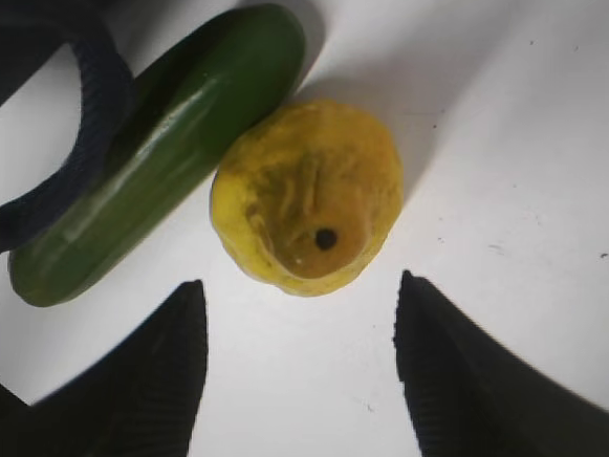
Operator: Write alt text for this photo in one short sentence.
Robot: A rounded yellow item with a dark spot rests against a long green vegetable on a pale surface, with dark gripper fingers in the foreground.
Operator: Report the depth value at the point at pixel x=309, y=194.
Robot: 0.158 m.
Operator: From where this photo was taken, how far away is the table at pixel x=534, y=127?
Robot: Close to 0.194 m.
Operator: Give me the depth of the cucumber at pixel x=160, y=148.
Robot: Estimated at 0.191 m.
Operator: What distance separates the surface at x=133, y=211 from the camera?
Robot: It's about 0.207 m away.
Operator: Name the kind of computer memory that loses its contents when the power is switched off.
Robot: Volatile memory, such as RAM
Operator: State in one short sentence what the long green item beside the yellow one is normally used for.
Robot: It is normally eaten as food, often sliced raw in salads.
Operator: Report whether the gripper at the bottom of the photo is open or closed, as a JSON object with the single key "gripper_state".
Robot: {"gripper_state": "open"}
